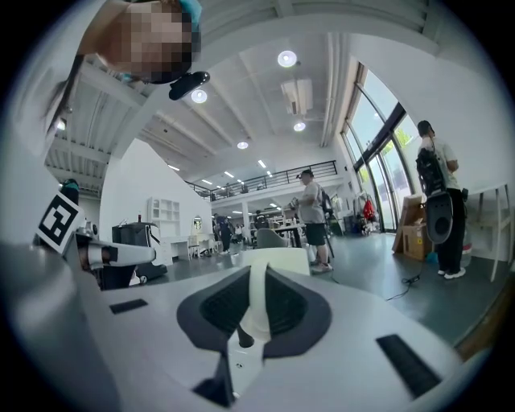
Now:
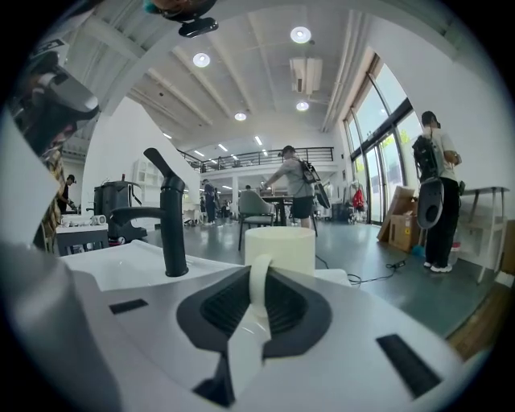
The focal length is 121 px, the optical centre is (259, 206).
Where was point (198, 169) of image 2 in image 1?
[207, 198]
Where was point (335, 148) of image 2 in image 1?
[338, 161]
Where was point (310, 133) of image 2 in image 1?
[310, 150]
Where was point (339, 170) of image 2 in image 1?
[345, 182]
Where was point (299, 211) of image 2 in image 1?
[314, 236]
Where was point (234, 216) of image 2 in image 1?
[247, 241]
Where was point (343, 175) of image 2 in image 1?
[349, 187]
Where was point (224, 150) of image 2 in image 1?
[231, 177]
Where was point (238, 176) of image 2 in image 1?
[247, 201]
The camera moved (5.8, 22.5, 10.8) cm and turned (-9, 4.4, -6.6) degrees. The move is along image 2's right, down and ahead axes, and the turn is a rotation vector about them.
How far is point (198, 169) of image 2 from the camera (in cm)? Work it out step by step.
Same point in image 1: (207, 198)
Lens distortion: too large to triangulate
Depth ≈ 699.0 cm
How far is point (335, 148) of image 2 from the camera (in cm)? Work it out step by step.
Same point in image 1: (338, 161)
Lens distortion: too large to triangulate
Depth ≈ 512.3 cm
